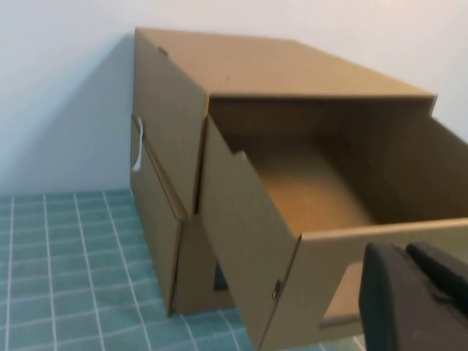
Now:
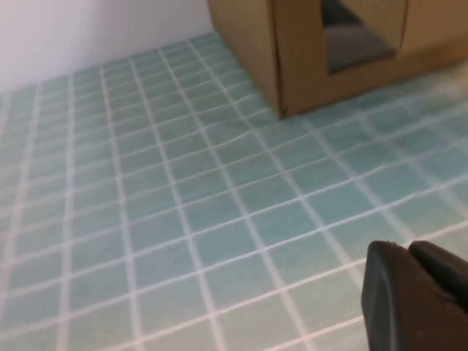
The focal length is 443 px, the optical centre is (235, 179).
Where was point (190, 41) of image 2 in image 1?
[105, 194]
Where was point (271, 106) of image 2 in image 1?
[163, 299]
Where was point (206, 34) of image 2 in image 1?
[122, 191]
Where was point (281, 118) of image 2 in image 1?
[169, 315]
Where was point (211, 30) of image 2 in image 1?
[128, 187]
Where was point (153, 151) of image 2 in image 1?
[45, 327]
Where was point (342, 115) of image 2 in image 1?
[219, 325]
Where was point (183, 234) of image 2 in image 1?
out of view
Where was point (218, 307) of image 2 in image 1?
out of view
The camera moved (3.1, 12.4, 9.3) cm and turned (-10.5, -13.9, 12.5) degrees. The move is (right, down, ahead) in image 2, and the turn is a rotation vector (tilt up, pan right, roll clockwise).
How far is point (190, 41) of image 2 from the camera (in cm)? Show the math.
Match in image 1: (105, 194)
Lens distortion: small
With the camera's turn undone = (105, 194) rotated by (10.5, 13.9, -12.5) degrees = (212, 129)
Shift in y = 129 - 41 = 88 px
Pixels from centre = 129 - 179 = -50 px
Depth = (focal length * move down - pixels from centre * move ahead) / shift = (443 * 12.4 - (-50) * 9.3) / 88 = (5493.2 - (-465)) / 88 = 5958.2 / 88 = 67.7 cm
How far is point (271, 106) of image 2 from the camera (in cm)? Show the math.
Match in image 1: (163, 299)
Lens distortion: small
With the camera's turn undone = (163, 299) rotated by (10.5, 13.9, -12.5) degrees = (289, 216)
Shift in y = 216 - 106 = 110 px
Pixels from centre = 216 - 179 = 37 px
Depth = (focal length * move down - pixels from centre * move ahead) / shift = (443 * 12.4 - 37 * 9.3) / 110 = (5493.2 - 344.1) / 110 = 5149.1 / 110 = 46.8 cm
